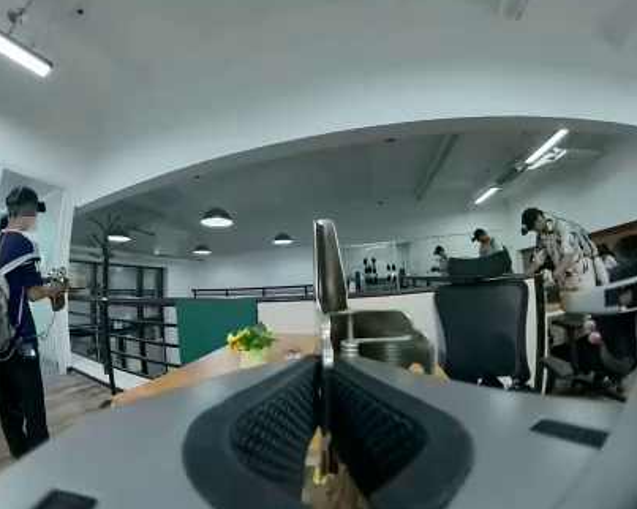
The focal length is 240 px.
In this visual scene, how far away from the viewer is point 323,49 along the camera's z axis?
67.10 inches

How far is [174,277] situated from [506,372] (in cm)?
711.3

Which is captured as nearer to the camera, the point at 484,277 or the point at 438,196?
the point at 484,277

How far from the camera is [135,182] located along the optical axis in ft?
6.634

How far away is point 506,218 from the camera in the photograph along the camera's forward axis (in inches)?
209.10

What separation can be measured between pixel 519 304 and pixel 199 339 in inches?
79.93

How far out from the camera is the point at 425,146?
3958 mm

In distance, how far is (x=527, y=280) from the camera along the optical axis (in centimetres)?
111.5

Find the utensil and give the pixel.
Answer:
(329, 282)

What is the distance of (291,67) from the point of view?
1.762 m

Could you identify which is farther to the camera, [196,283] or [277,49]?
[196,283]

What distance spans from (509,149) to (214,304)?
5.610 metres

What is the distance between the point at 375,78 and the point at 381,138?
1.678 ft

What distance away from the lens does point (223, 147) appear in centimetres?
180.9

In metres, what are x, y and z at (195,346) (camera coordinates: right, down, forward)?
(-0.899, 0.693, 1.588)

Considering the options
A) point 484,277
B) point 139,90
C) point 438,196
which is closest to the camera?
point 484,277

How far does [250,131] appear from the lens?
5.806 ft

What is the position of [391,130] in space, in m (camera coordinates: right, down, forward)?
(0.540, -0.907, 1.574)
